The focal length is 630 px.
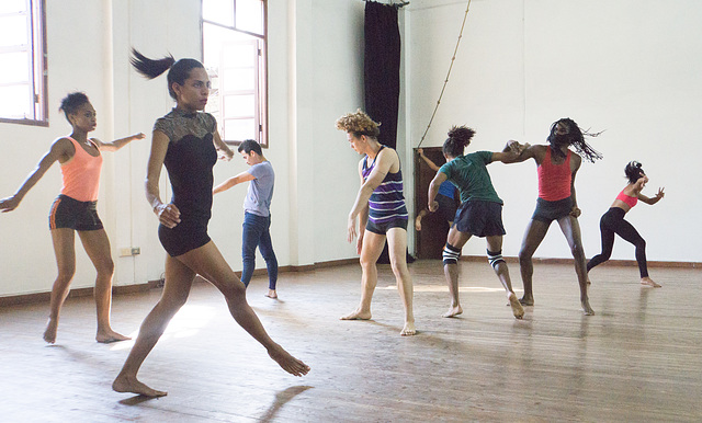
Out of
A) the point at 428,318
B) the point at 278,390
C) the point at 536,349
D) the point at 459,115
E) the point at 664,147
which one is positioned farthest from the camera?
the point at 459,115

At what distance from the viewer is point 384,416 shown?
2.53 m

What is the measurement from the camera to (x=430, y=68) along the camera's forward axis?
10531 mm

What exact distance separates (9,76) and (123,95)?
1039mm

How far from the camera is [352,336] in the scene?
166 inches

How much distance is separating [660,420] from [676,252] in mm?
7002

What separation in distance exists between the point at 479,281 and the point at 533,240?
2334mm

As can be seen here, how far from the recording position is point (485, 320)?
15.6ft

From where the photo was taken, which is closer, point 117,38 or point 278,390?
point 278,390

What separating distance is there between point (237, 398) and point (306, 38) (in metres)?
6.76

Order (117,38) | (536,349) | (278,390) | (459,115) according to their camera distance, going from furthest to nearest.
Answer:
(459,115)
(117,38)
(536,349)
(278,390)

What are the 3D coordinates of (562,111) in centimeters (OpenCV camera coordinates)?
(313, -149, 938)

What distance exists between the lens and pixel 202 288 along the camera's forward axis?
22.9 feet

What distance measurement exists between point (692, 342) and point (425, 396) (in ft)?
6.97

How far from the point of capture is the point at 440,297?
6027 mm

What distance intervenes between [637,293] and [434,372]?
3.82 metres

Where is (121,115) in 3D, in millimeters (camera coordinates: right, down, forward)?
(-2312, -966, 6359)

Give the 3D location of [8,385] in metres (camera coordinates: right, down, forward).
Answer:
(-1.68, 0.85, 3.10)

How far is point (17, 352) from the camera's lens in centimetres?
383

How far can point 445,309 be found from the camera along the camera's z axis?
5.31 metres

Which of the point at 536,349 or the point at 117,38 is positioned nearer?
the point at 536,349

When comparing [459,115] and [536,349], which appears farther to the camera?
[459,115]

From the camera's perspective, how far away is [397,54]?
10195mm
